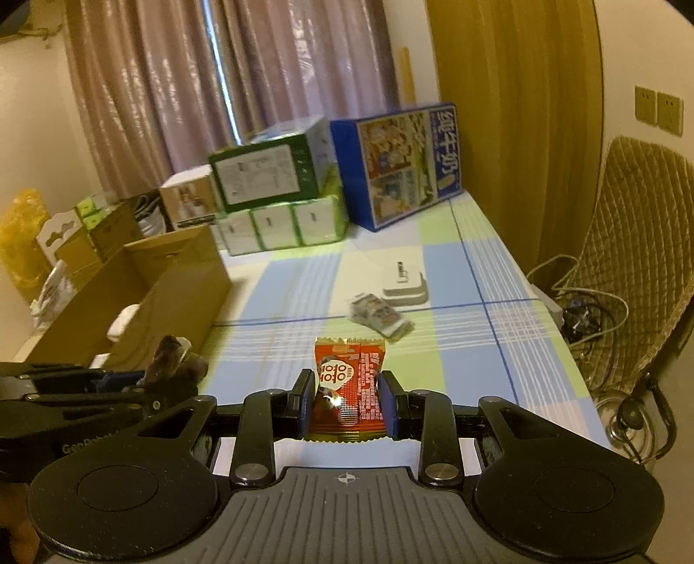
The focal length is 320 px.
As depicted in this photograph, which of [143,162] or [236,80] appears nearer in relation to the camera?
[236,80]

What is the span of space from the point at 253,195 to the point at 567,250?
942mm

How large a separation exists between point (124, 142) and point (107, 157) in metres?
0.191

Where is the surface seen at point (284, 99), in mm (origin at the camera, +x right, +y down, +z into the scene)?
(-294, -972, 1340)

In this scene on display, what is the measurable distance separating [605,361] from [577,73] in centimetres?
77.2

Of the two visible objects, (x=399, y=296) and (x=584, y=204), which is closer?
(x=399, y=296)

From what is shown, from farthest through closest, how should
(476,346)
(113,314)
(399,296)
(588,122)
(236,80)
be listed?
(236,80)
(588,122)
(113,314)
(399,296)
(476,346)

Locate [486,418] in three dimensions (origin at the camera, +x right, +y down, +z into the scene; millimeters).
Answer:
(38, 32, 78)

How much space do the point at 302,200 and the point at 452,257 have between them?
0.966ft

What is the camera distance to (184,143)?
1.456m

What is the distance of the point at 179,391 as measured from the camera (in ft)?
0.582

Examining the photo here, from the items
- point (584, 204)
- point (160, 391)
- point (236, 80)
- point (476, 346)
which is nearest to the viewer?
point (160, 391)

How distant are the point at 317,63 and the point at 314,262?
1.205m

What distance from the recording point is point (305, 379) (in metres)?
0.125

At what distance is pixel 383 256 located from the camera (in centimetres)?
56.7

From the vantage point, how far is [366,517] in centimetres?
4.6

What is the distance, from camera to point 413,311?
1.459 ft

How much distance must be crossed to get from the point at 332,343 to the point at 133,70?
6.434 feet

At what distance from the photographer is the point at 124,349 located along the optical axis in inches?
11.43

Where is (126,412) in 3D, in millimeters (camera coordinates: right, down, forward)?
(-99, 51, 117)

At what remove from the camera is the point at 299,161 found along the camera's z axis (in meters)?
0.545

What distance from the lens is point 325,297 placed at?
50.4 cm

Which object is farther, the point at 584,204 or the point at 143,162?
the point at 143,162
